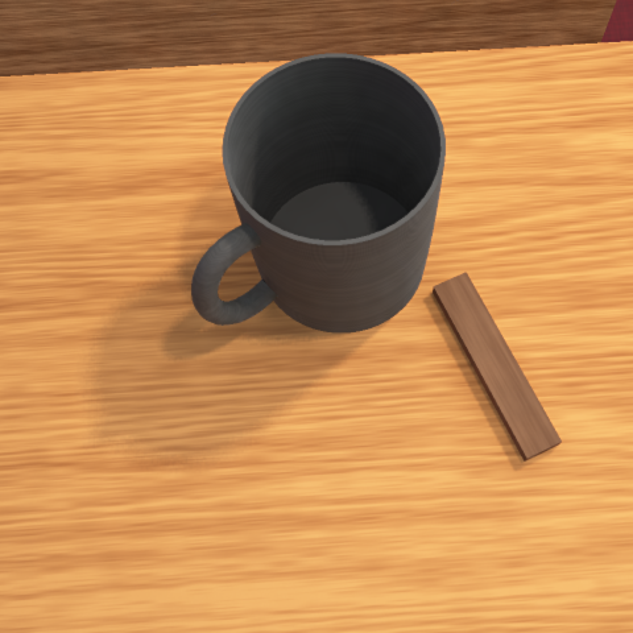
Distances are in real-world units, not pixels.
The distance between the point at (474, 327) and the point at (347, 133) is 10.0 cm.
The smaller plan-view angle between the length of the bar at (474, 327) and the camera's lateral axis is 66 degrees.
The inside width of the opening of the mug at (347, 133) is 7.7 cm.
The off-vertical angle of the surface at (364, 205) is 90 degrees.
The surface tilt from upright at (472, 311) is 90 degrees.
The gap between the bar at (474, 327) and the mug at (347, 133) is 0.6 cm.
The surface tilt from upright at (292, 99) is 0 degrees.
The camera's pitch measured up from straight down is 22 degrees.
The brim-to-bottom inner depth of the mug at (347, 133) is 8.9 cm.
